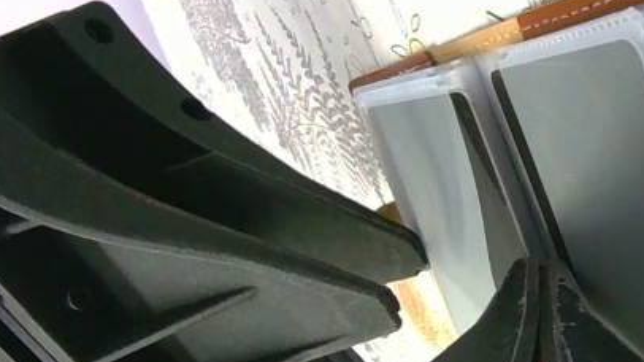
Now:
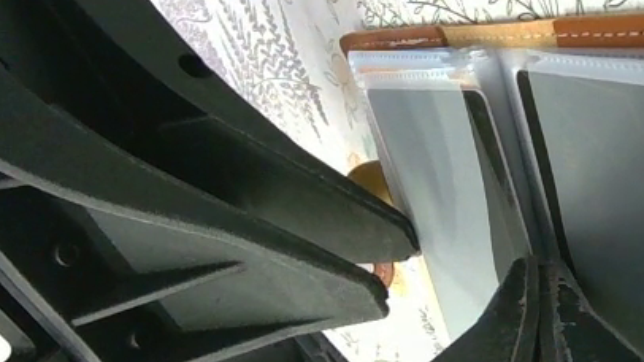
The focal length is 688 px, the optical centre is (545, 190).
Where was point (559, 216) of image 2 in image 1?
moved
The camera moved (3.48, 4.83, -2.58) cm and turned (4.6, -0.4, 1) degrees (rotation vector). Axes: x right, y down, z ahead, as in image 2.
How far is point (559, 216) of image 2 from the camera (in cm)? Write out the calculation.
Same point in image 1: it moved, so can't triangulate
Estimated depth ≈ 14.0 cm
